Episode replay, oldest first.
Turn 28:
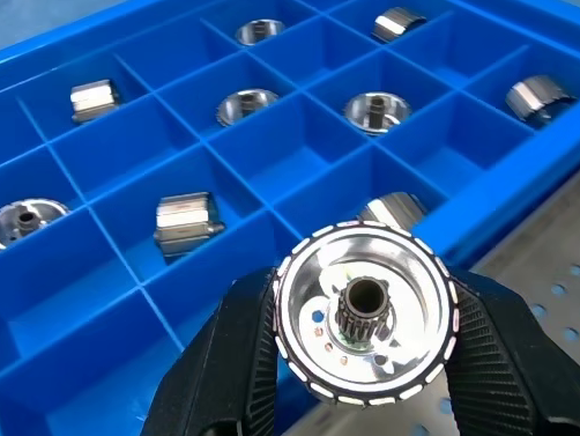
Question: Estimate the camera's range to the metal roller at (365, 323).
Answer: About 8.2 cm

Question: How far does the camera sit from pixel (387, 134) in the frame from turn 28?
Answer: About 20.2 cm

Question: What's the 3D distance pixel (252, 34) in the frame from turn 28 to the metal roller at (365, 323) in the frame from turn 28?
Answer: About 24.4 cm

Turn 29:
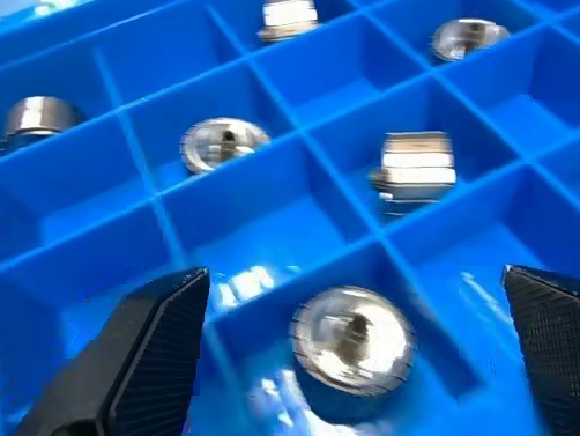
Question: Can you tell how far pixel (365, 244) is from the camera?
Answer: About 14.3 cm

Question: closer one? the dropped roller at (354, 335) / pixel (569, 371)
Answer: Pixel (569, 371)

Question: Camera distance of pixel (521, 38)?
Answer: About 18.4 cm

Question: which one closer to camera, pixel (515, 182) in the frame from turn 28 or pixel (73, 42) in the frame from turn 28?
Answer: Pixel (515, 182) in the frame from turn 28

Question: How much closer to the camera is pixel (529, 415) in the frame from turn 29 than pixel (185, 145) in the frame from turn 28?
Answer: 13.7 cm

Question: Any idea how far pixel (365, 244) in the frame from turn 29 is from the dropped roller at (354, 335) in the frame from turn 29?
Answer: About 2.8 cm

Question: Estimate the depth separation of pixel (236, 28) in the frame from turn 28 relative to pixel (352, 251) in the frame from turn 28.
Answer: About 19.0 cm

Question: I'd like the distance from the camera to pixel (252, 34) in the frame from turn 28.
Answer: About 28.3 cm

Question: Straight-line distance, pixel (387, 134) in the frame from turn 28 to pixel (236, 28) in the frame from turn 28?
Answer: About 13.9 cm

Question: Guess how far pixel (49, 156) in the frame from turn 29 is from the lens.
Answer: About 17.6 cm

